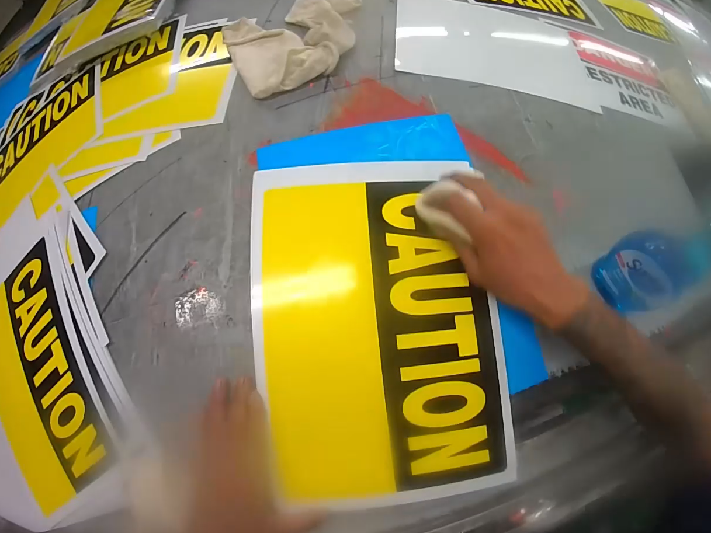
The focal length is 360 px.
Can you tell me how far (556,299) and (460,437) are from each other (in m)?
0.162

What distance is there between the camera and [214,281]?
0.365 metres

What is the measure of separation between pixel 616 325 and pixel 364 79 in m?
0.431

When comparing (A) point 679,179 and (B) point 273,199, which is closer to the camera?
(B) point 273,199

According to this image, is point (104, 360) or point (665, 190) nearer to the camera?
point (104, 360)

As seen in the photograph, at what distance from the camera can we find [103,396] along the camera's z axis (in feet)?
1.052

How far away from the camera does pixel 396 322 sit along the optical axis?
1.134ft

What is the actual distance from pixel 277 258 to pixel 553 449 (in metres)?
0.357

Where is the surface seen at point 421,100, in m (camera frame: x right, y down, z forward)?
(0.081, -0.222, 0.437)

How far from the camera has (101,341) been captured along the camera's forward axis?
33.5 cm

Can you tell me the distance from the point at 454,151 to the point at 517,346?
0.244 m

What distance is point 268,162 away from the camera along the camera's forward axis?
40.3 cm

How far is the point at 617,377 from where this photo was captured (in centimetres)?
25.6

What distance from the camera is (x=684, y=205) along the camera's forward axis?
16.31 inches

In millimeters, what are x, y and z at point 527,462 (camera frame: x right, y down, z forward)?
(174, 205, 302)

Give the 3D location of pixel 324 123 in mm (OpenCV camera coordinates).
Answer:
(-42, -178, 422)

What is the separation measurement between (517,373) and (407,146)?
0.952 feet

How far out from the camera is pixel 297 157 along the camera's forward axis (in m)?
0.404

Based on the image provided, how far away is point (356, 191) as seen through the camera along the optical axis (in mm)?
386

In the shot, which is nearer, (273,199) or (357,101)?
(273,199)

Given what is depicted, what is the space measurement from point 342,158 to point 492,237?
0.198 metres
